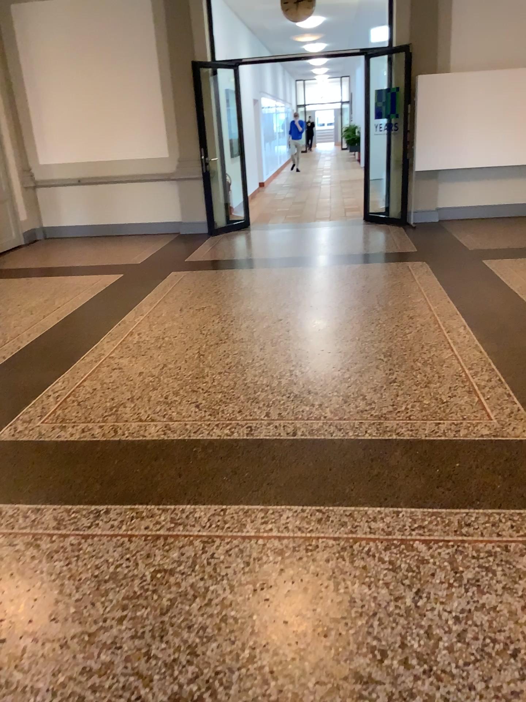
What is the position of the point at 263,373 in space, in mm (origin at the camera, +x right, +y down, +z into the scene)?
(8, 184, 3629)

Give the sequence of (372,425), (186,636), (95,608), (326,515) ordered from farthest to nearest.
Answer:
(372,425), (326,515), (95,608), (186,636)

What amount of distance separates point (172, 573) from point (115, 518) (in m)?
0.42

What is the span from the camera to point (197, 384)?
11.6 ft

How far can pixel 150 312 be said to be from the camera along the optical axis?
4926 mm

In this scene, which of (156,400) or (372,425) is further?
(156,400)

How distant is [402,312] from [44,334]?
2.82 metres

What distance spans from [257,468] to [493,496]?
3.22 feet

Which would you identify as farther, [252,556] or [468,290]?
[468,290]

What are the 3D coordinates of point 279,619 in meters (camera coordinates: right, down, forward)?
(0.05, 0.86, 1.81)

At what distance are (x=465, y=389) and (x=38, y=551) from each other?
2.29 metres

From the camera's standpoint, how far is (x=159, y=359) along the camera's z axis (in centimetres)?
396

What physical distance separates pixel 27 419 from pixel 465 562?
2.38 metres

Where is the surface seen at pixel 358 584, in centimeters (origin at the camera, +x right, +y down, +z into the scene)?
(32, 80, 193)

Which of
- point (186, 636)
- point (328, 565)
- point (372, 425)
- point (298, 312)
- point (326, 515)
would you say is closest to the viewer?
point (186, 636)

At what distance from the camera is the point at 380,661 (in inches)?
65.1

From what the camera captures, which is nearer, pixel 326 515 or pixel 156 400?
pixel 326 515

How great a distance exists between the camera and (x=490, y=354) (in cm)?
366

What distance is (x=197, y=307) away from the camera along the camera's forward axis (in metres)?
4.98

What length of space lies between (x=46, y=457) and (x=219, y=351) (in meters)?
1.51

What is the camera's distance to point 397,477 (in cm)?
248

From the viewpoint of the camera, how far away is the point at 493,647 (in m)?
1.67

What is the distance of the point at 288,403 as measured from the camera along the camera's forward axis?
10.5 ft
